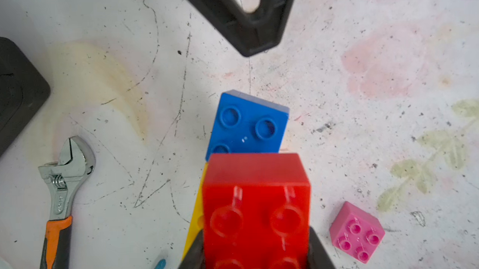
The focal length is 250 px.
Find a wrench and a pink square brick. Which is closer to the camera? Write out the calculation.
Wrench: pixel (65, 174), depth ≈ 25.0 cm
Pink square brick: pixel (356, 228), depth ≈ 20.6 cm
Compare the depths: 20.6 < 25.0
Closer: pink square brick
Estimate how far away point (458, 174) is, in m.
0.21
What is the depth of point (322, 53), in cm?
21.4
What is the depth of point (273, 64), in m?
0.22
